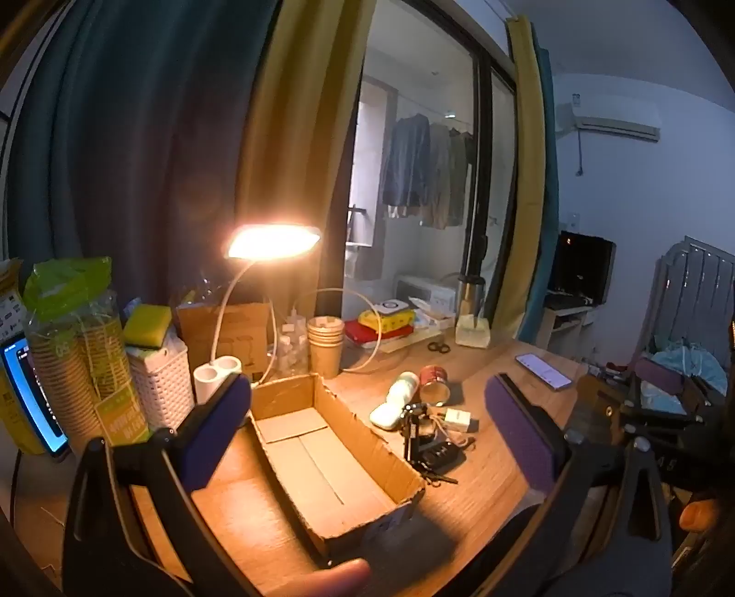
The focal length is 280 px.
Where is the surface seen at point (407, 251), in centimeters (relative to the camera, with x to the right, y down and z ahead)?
(42.9, -47.1, 281.5)

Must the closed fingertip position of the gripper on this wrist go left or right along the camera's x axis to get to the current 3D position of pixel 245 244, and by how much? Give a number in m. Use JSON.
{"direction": "left", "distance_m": 0.123}

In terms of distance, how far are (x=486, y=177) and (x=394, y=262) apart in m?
1.603

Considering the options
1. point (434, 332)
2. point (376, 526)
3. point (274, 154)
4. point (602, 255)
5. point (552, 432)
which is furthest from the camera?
point (602, 255)

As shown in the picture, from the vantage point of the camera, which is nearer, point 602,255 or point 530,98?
point 530,98

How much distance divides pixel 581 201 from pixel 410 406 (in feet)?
7.252

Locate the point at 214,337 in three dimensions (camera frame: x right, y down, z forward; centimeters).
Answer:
(-23.7, 6.3, 39.6)

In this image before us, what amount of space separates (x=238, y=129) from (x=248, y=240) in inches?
11.10

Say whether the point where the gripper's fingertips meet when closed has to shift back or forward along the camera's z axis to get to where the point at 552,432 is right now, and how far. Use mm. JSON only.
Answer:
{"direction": "back", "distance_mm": 64}

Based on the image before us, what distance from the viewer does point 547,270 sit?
1139 millimetres

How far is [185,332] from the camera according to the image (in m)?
0.392

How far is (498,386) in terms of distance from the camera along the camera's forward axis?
0.319 ft

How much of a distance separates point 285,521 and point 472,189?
56.18 inches

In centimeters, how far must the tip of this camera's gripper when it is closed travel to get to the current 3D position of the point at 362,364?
50.2

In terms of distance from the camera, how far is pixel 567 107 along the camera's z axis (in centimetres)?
148.9

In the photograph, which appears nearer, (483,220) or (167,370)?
(167,370)

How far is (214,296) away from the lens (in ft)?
1.497

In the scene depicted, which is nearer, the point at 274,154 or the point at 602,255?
the point at 274,154

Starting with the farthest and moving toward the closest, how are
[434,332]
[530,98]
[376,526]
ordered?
[530,98] > [434,332] > [376,526]

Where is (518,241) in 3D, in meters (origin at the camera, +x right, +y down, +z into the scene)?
(0.748, -0.275, 1.211)

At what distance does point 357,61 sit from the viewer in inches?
19.73

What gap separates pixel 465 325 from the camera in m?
0.727

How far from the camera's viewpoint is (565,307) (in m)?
1.249

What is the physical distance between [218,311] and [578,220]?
232.3 cm

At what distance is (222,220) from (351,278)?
2.138 m

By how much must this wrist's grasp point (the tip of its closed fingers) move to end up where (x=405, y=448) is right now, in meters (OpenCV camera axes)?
(0.056, 0.170, 0.209)

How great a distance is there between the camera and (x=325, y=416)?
16.13 inches
